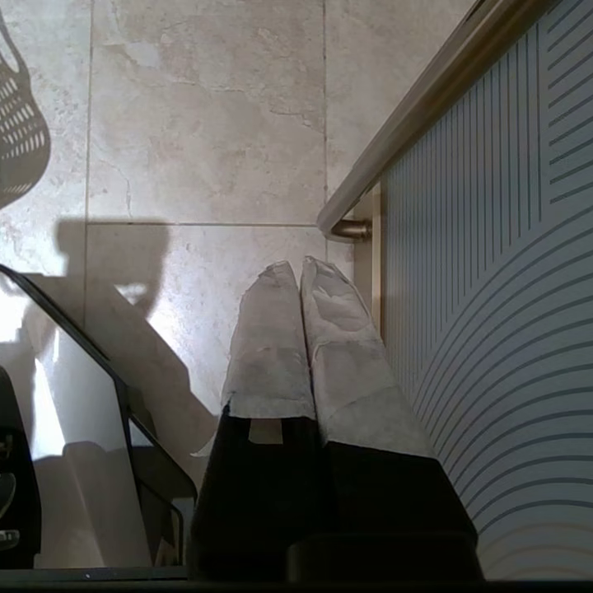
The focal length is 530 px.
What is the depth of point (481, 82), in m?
0.382
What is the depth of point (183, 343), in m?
0.720
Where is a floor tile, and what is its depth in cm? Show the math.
Location: (209, 67)
Opposite edges: (91, 112), (322, 112)
Apparent size = 322 - 91 = 231 px
Real size: about 32.1 cm
Depth = focal length * real size / apparent size = 530 * 32.1 / 231 = 73.6 cm
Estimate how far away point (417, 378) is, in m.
0.504
